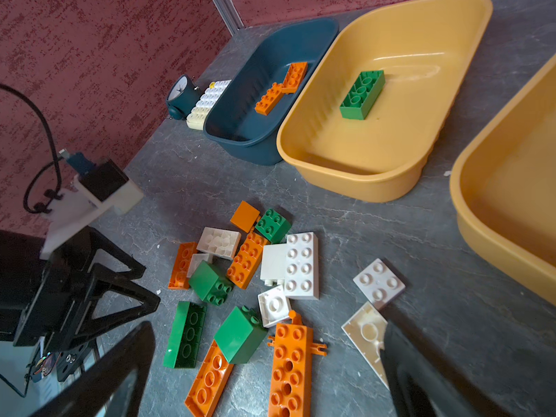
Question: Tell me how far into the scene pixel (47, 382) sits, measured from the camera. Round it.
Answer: Maybe 36 cm.

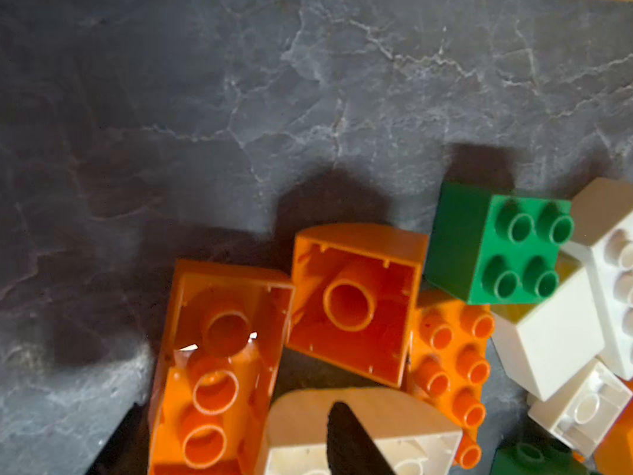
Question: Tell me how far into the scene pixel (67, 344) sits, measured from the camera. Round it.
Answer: Maybe 10 cm.

